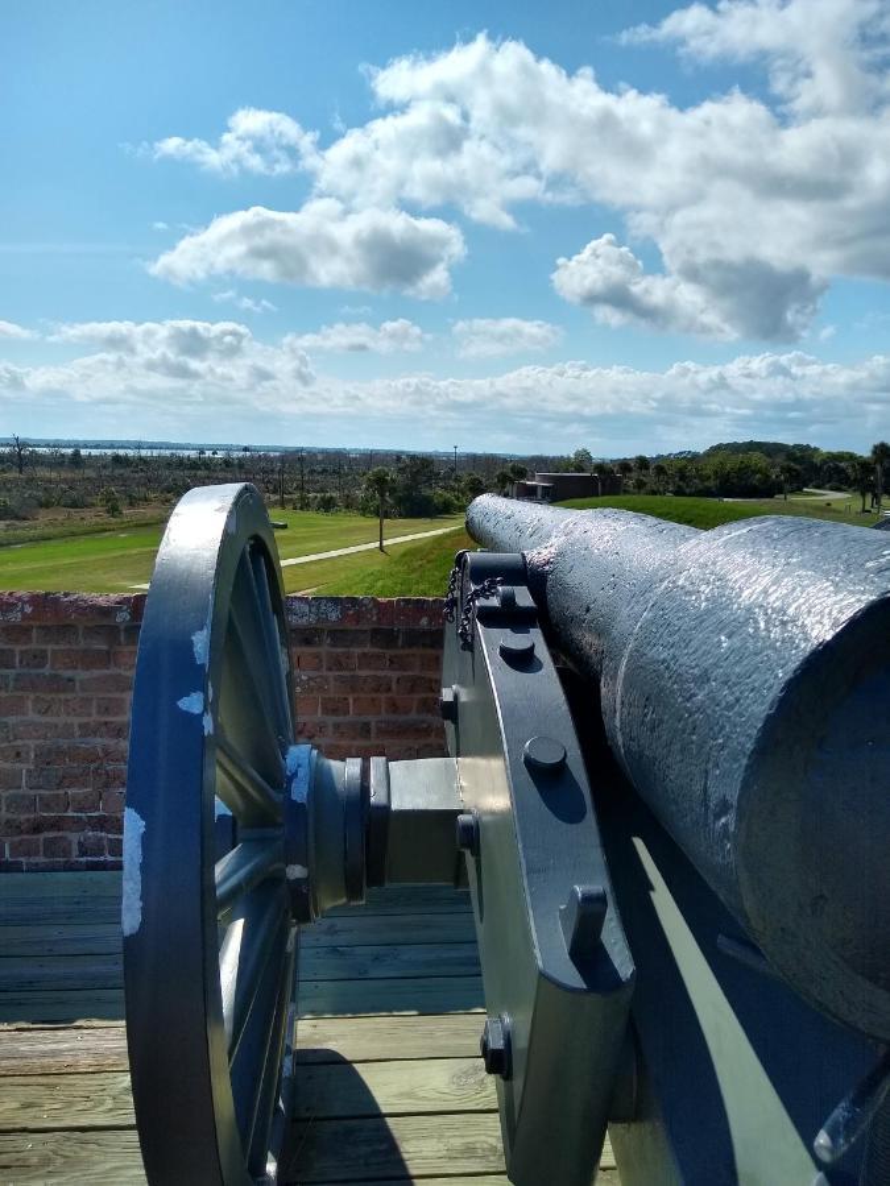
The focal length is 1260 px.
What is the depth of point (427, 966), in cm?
294.2
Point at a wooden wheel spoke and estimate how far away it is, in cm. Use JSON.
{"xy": [256, 659], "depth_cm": 220.2}
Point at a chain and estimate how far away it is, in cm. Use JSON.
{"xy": [471, 610], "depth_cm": 214.9}
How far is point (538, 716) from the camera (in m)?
1.83
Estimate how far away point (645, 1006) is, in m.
1.71
